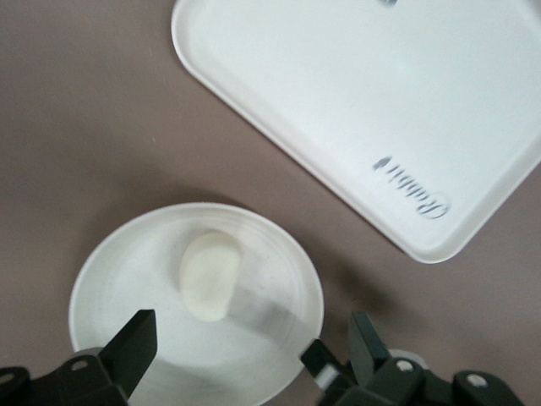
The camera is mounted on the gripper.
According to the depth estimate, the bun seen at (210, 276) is 26.0 cm from the camera.
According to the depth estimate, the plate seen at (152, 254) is 25.3 cm from the camera.
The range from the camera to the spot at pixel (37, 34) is 20.9 cm.
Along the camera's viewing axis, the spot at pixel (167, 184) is 24.6 cm out.
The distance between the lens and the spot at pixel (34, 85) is 21.6 cm.
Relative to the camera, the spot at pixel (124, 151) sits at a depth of 23.6 cm.
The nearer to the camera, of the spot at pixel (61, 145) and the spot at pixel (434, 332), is the spot at pixel (61, 145).
